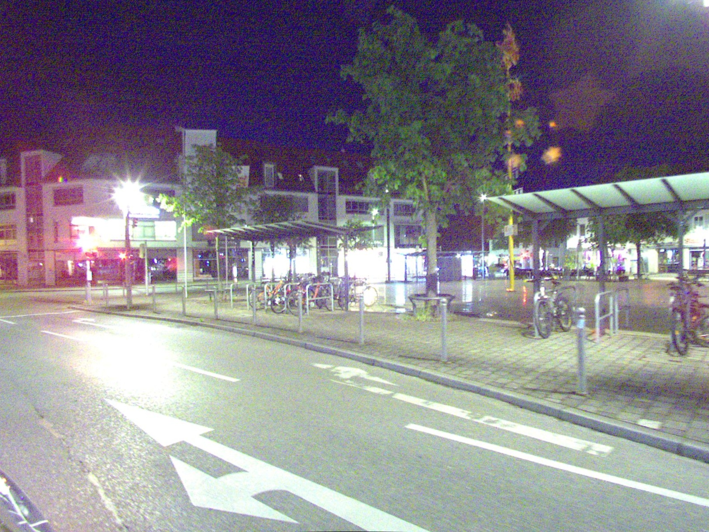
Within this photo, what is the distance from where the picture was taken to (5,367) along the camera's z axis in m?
7.04

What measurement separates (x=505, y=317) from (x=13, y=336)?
1216 centimetres

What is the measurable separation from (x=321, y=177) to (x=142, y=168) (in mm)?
21700

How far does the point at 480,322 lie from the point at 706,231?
44.2 m

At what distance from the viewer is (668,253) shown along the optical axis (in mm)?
46100

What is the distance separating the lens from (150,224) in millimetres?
45194

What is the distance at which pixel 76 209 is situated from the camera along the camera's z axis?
43220 millimetres

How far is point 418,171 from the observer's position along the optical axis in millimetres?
10387

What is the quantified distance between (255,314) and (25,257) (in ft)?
147

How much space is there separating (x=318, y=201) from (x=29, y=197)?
3071 cm

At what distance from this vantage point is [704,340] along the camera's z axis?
6.99 metres

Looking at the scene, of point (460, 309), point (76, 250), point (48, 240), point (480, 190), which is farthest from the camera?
point (48, 240)

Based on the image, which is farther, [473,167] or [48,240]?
[48,240]

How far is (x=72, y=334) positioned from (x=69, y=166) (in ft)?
145

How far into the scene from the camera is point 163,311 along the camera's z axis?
15687 mm

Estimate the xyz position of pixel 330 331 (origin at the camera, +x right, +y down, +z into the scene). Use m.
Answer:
(-0.50, 1.36, 9.38)

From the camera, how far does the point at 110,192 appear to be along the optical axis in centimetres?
4335

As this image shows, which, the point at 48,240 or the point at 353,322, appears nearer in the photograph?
the point at 353,322

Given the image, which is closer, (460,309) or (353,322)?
(353,322)

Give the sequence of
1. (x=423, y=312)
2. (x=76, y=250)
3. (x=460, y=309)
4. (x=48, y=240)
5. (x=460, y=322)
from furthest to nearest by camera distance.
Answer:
(x=48, y=240), (x=76, y=250), (x=460, y=309), (x=423, y=312), (x=460, y=322)

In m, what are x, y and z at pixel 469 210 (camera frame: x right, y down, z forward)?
(2.91, -1.37, 11.22)

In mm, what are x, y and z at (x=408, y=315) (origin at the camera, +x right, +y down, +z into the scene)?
(1381, 1240, 11367)

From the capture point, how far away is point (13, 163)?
46999 millimetres
